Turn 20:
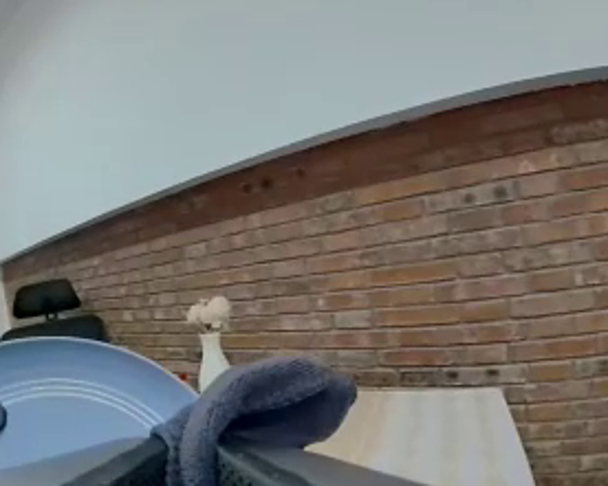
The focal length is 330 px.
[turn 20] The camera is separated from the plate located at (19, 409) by 16.1 centimeters.
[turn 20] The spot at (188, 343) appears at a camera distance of 128.3 centimeters.
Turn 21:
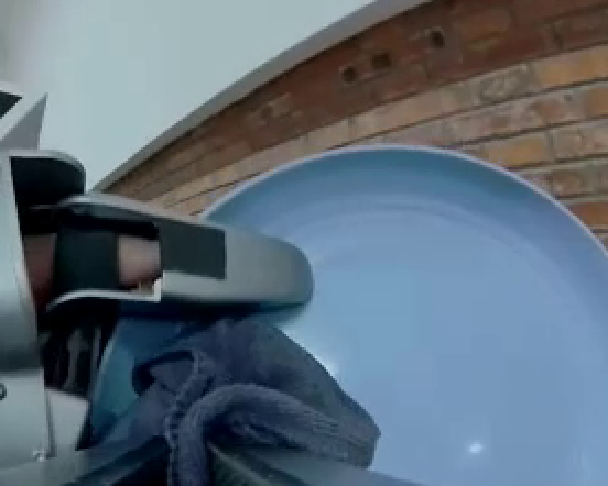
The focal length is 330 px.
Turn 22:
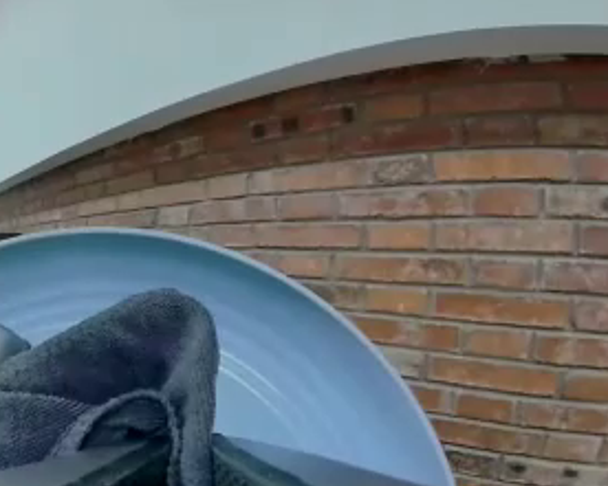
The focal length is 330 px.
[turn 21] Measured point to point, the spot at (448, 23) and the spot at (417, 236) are 64.4 centimeters apart.
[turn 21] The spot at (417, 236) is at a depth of 17.3 centimeters.
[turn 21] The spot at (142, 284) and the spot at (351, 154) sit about 11.1 centimeters from each other.
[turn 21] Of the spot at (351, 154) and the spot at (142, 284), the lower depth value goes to the spot at (142, 284).
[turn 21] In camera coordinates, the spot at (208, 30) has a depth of 75.8 centimeters.
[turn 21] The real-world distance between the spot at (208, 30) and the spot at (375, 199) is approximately 82.8 centimeters.
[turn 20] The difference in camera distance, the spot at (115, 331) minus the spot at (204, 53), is 39.5 centimeters.
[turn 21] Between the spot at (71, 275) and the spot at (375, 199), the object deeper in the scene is the spot at (375, 199).
